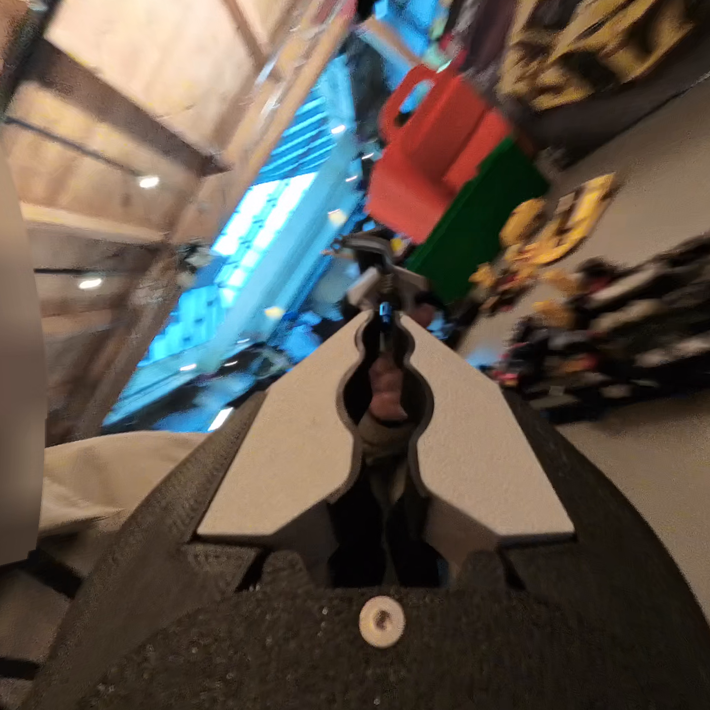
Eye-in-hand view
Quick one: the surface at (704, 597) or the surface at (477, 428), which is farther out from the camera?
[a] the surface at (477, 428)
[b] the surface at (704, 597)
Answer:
b
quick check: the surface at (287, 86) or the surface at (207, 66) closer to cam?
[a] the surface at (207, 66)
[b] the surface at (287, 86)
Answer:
a
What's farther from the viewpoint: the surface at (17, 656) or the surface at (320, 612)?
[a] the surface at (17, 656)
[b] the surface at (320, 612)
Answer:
a
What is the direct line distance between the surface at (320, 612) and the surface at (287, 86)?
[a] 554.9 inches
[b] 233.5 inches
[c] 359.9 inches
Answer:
b
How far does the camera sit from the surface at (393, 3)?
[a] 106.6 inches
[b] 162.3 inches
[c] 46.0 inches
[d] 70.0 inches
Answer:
a
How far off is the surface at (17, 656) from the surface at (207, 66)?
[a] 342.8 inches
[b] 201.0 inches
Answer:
b
